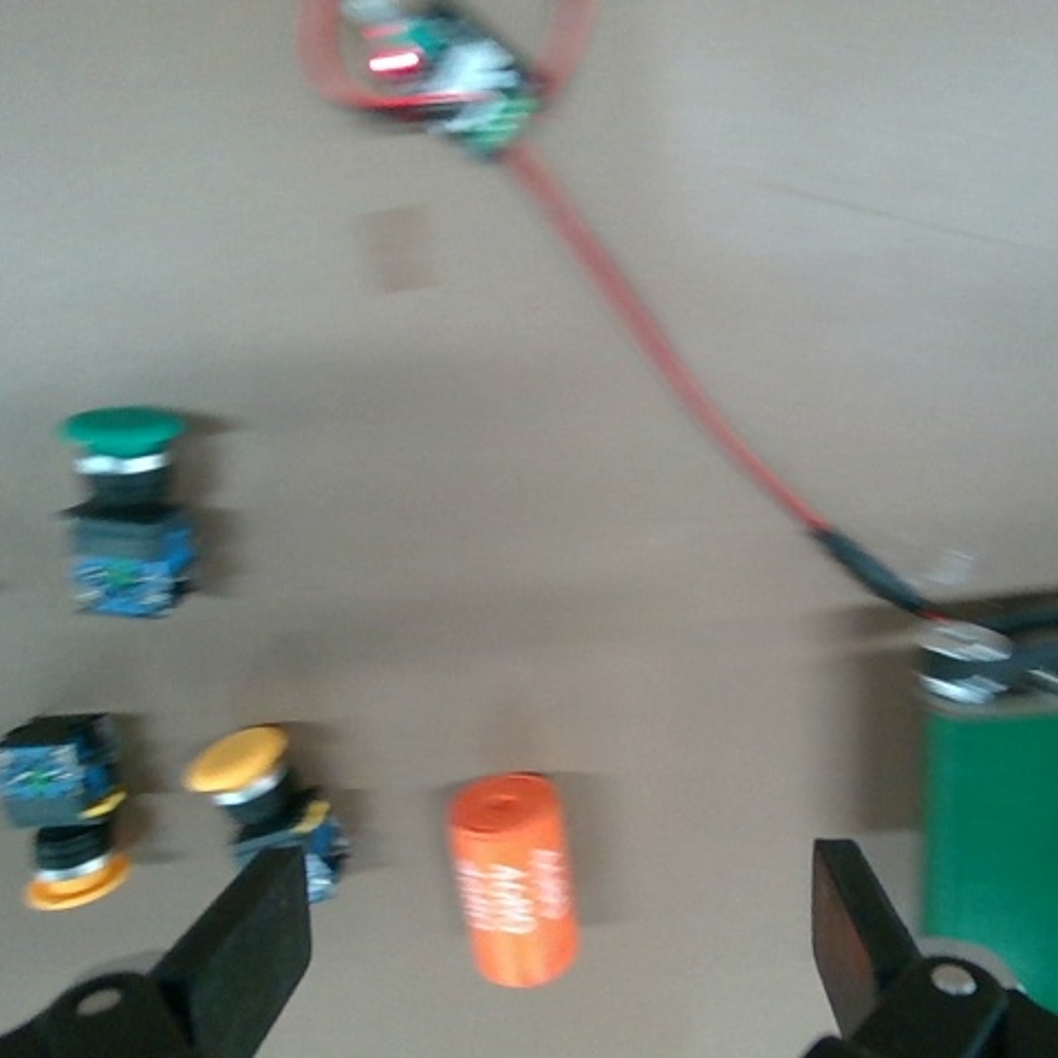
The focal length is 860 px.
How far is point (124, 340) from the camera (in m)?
0.329
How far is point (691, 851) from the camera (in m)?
0.404
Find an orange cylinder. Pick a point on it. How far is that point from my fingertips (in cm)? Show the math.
Where the fingertips would meet: pixel (566, 861), depth ≈ 16.4 cm
Orange cylinder: pixel (510, 878), depth ≈ 35.5 cm
Ahead = object depth - fingertip depth = 35.5 - 16.4 = 19.1 cm
Right of the fingertips ≈ -3.5 cm
Down from the fingertips ≈ 8.0 cm
Straight-line distance = √(ahead² + right² + down²) = √(19.1² + (-3.5)² + 8.0²) = 21.0 cm
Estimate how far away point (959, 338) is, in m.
0.335
